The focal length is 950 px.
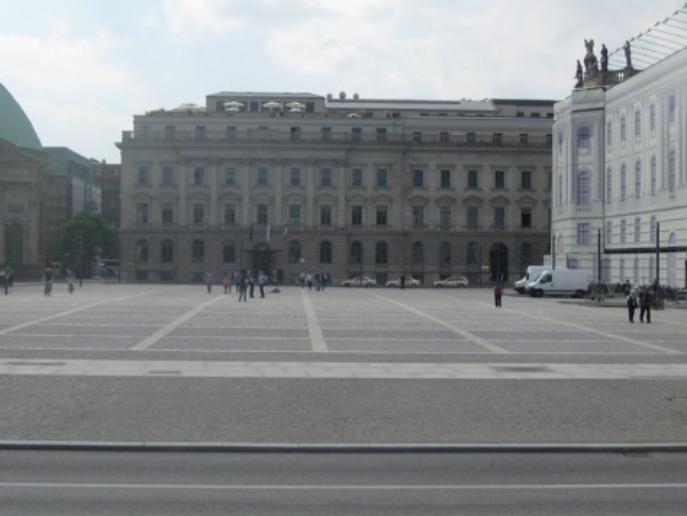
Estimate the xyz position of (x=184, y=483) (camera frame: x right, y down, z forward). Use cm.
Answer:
(-237, 338, 1423)

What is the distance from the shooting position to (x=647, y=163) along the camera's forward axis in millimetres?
77903

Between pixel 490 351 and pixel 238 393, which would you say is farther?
pixel 490 351

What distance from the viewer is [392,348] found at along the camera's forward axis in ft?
109

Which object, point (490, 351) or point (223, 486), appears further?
point (490, 351)

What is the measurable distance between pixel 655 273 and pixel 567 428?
193 feet

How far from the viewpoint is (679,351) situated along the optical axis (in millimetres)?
32179

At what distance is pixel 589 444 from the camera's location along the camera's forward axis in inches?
689

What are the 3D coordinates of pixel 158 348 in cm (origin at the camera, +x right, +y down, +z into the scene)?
(-615, 303, 3173)

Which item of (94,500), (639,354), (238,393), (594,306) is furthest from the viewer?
(594,306)

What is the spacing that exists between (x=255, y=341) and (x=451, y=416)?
53.6 feet

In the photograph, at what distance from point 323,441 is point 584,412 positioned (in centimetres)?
608

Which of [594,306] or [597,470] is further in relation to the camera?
[594,306]

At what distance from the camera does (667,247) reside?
239 ft

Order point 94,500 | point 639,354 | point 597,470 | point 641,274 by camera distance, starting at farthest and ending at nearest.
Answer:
point 641,274, point 639,354, point 597,470, point 94,500

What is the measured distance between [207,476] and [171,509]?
2.53 m

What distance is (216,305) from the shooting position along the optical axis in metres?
62.6

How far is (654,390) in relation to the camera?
2267 cm

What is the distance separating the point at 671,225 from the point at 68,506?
67.4 m

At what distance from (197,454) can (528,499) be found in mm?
6354

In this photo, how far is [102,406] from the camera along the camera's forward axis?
64.9ft

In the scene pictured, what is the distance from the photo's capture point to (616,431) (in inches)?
736

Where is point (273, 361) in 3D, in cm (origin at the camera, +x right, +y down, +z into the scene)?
(-211, 312, 2849)
